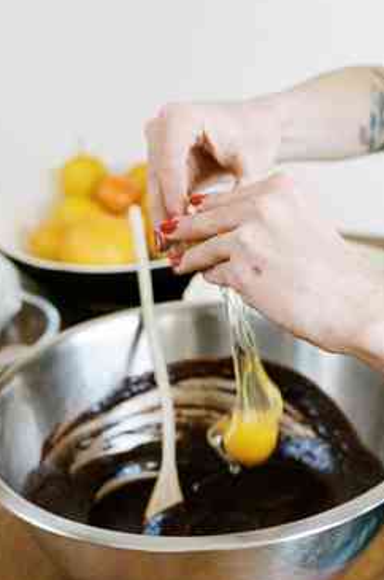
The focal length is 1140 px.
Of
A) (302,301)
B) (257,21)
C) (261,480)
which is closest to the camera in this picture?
(302,301)

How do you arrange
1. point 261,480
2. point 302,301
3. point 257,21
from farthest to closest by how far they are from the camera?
point 257,21 > point 261,480 > point 302,301

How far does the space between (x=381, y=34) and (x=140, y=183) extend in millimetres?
348

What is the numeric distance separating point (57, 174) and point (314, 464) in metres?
0.61

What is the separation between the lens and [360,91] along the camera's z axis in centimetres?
111

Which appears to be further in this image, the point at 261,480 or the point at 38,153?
the point at 38,153

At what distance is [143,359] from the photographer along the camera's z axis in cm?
96

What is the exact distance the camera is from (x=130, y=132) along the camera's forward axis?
1.49 m

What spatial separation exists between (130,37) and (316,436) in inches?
28.0

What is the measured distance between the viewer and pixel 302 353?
0.94 m

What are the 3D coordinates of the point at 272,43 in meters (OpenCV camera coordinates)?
(0.10, -0.30, 1.38)

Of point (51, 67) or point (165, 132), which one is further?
point (51, 67)

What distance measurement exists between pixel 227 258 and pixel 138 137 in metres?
0.80

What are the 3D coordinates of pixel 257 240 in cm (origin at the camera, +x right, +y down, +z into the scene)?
(4, -3, 71)

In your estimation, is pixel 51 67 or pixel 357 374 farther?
pixel 51 67

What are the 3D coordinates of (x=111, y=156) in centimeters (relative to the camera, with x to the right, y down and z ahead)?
(-11, -18, 152)

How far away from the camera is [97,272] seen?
1.12 meters

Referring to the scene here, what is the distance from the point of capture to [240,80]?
4.62ft

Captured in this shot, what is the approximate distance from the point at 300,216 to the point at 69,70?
2.78 ft

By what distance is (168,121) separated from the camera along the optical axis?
2.97ft

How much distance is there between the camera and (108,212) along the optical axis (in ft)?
4.03

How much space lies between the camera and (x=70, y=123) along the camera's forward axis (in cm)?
152

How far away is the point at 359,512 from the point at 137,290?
509 millimetres
